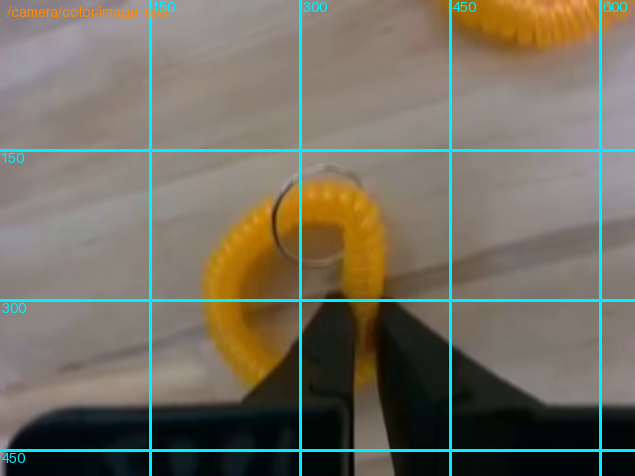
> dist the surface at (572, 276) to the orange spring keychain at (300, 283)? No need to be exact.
76 millimetres
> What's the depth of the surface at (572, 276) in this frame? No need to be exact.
116 millimetres
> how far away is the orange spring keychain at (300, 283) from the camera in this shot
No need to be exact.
124 millimetres
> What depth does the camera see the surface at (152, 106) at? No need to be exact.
128 millimetres
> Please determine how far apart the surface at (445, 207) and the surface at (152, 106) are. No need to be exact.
90 millimetres
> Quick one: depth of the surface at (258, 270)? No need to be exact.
125 millimetres
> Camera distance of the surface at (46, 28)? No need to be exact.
130 millimetres
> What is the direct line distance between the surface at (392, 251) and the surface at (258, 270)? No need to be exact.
39 millimetres
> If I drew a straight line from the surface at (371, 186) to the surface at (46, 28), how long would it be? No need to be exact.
108 millimetres
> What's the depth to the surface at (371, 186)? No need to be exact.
121 millimetres
